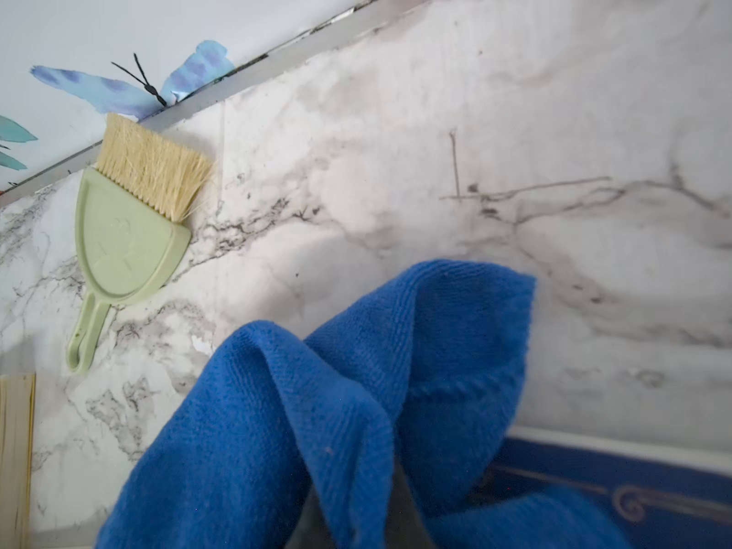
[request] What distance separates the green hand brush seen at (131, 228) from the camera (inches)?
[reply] 7.2 inches.
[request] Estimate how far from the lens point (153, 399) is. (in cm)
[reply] 16.6 centimetres.
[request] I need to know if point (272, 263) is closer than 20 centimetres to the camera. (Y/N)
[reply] Y.
